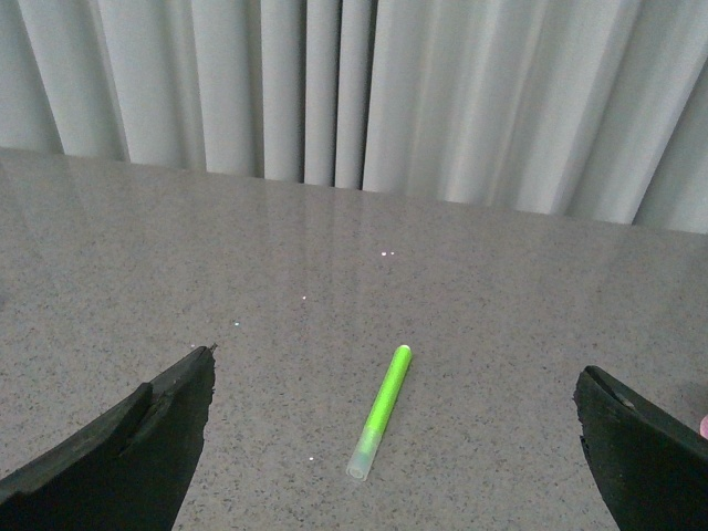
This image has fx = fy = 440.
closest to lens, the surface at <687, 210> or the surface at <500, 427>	the surface at <500, 427>
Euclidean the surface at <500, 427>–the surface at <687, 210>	56.8cm
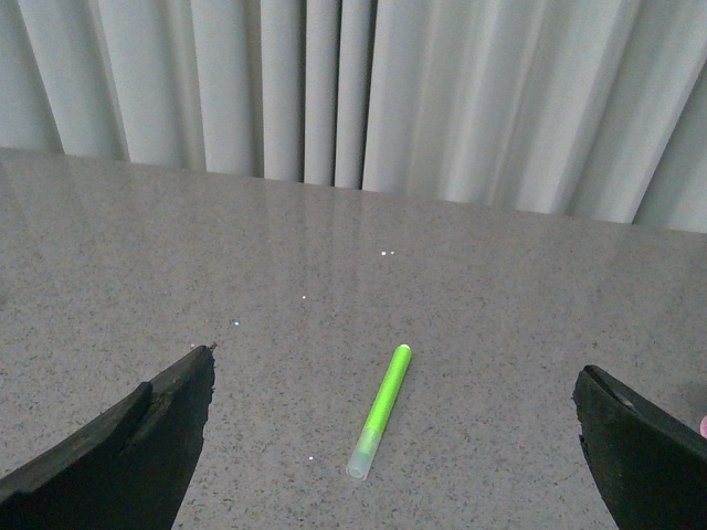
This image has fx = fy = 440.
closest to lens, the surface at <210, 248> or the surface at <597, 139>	the surface at <210, 248>
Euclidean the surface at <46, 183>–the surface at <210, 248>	35.9cm
